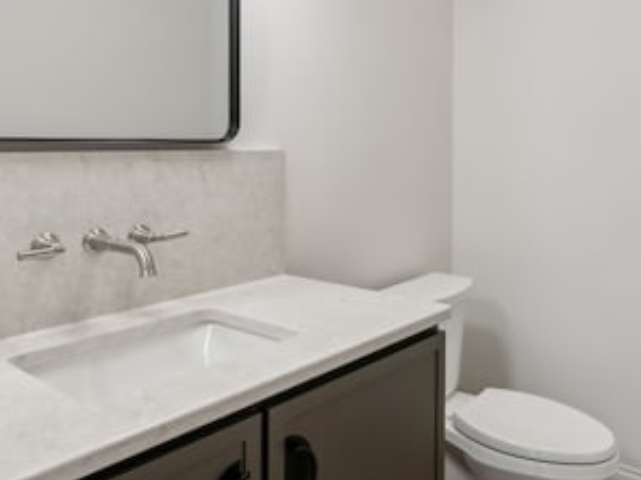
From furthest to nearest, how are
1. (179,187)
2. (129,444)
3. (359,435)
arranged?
(179,187), (359,435), (129,444)

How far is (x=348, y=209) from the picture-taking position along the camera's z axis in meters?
1.89

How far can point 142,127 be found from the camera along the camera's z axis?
4.45 ft

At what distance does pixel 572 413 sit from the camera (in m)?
1.75

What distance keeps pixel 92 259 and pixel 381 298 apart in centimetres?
59

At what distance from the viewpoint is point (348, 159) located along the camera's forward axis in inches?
73.4

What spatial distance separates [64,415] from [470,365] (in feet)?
5.79

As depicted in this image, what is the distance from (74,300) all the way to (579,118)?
1564 millimetres

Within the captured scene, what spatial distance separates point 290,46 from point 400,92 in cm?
52

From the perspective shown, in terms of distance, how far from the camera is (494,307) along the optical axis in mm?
2267

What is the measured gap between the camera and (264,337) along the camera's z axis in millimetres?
1247

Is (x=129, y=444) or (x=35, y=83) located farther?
(x=35, y=83)

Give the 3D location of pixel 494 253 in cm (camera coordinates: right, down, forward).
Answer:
(63, 4, 223)

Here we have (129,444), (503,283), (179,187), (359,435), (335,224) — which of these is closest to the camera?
(129,444)

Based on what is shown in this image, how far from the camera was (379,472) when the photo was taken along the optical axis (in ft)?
3.85

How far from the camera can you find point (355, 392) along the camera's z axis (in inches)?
43.5

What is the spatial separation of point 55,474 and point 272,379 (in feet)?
1.00

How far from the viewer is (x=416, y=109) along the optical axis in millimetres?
2105

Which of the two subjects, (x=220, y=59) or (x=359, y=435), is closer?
(x=359, y=435)

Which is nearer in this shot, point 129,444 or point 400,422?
point 129,444

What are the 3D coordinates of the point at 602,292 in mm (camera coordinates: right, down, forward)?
(915, 165, 1986)

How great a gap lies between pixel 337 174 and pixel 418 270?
53cm

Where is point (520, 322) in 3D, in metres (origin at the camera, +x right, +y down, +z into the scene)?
(0.71, 0.28, 2.20)
